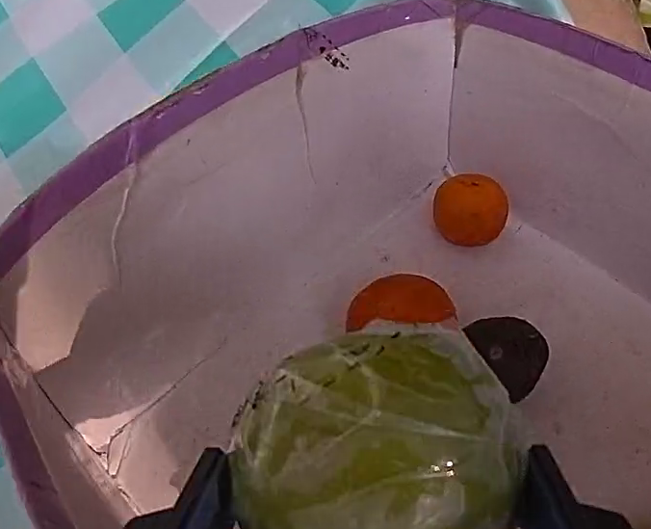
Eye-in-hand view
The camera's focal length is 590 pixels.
(1) What depth does the camera see point x=91, y=13 at (centimeters)? Answer in a sentence.
Solution: That's 39.8cm.
(2) Distance of point x=91, y=13 relative to point x=347, y=403 (centimeters)? Tell me briefly.
Solution: Looks like 41.2cm.
(3) From the camera's point of view, is point x=108, y=367 more than 34cm away?
Solution: No
(4) Point x=83, y=59 is further than point x=615, y=294 by how much (centimeters)? Tell me briefly.
Solution: About 12.2cm.
(5) Between point x=536, y=216 and point x=11, y=117, which is further from where the shot was taken? Answer in a sentence.
Solution: Point x=11, y=117 is the more distant one.
